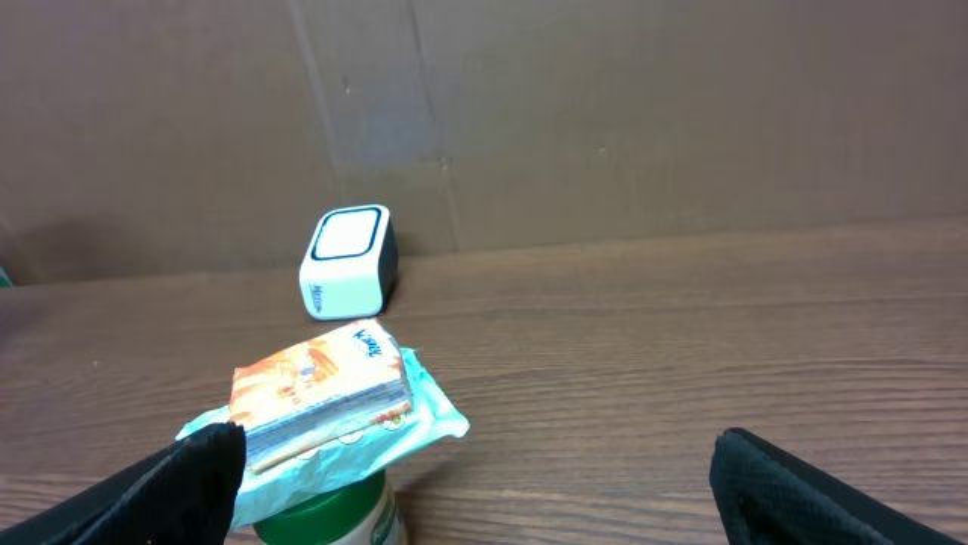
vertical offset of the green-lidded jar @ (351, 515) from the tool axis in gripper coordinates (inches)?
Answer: Down by 4.8 in
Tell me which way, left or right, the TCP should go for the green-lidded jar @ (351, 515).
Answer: Left
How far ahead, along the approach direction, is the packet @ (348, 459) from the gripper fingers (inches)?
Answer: About 3.4 in
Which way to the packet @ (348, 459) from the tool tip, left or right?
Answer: Left
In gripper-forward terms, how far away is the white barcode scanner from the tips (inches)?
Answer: About 15.3 in
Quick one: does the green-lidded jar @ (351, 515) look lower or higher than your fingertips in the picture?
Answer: Lower
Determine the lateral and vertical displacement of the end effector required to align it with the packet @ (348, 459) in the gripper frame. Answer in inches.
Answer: Left by 2.2 in; down by 3.5 in
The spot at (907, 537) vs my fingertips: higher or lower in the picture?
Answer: Lower
